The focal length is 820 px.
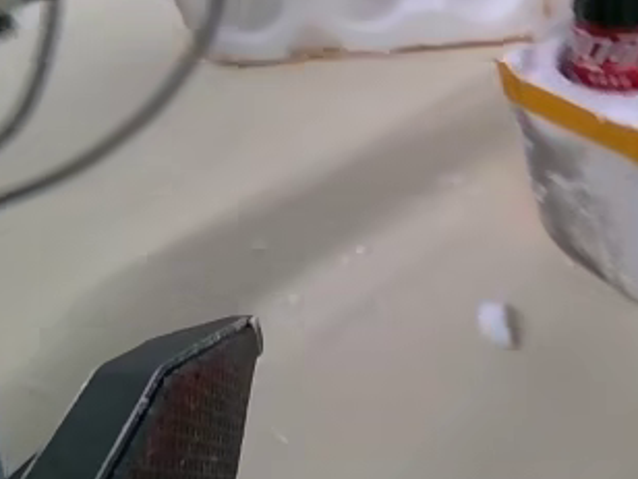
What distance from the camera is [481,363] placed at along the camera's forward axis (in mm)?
357

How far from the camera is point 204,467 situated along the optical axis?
82mm

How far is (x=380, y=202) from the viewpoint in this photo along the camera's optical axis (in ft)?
1.53

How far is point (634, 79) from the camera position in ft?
1.00

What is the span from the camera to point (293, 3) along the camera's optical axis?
56.1 cm

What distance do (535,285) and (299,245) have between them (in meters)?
0.13

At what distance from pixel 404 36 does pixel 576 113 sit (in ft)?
0.89

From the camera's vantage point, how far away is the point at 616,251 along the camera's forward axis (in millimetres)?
336

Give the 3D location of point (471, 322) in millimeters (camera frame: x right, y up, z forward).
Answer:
(71, -39, 377)

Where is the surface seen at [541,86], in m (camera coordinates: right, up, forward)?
(0.089, 0.061, 0.322)

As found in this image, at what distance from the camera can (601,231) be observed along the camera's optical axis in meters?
0.34

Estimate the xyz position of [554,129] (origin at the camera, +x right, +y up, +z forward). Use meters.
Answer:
(0.095, 0.045, 0.326)

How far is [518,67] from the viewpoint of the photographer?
1.096 feet

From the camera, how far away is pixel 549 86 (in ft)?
1.05
